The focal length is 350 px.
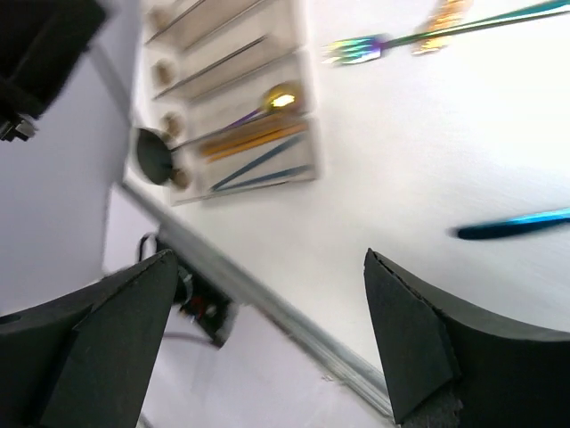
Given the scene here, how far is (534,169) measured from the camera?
0.29 m

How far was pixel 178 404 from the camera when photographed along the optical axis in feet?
2.33

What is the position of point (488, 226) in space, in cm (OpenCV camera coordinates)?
(18.5, 0.7, 31.5)

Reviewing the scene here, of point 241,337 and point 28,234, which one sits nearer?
point 241,337

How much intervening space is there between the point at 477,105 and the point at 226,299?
433 millimetres

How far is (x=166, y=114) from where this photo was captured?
0.53 m

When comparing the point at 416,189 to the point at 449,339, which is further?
the point at 416,189

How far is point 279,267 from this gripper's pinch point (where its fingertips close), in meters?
0.34

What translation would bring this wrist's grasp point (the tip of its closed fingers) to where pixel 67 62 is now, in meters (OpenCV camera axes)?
(-0.131, -0.115, 0.068)

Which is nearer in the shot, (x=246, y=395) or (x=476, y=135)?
(x=476, y=135)

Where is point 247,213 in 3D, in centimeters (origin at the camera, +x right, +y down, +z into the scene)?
(-5.5, -0.8, 50.8)

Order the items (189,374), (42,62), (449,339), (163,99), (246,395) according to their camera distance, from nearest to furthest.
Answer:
(449,339)
(42,62)
(163,99)
(246,395)
(189,374)

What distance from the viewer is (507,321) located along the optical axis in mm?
78

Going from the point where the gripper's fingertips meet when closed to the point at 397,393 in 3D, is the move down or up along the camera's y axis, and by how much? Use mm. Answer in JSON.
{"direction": "down", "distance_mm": 37}

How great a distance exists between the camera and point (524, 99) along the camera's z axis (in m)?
0.29

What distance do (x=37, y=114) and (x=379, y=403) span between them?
440 mm

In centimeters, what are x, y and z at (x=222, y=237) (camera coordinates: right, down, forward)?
(-9.9, 2.9, 55.2)

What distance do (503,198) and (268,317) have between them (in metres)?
0.34

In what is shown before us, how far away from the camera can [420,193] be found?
351 mm

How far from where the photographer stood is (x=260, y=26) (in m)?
0.45

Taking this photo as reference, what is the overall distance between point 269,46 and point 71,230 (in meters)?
0.58

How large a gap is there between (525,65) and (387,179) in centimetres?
15.0

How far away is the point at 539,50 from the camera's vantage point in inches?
10.89

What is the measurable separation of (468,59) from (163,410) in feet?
2.75

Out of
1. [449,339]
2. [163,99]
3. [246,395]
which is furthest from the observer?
[246,395]

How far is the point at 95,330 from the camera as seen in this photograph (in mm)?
85

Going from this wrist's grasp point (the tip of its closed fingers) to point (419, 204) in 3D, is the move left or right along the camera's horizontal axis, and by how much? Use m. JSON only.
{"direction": "right", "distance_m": 0.142}
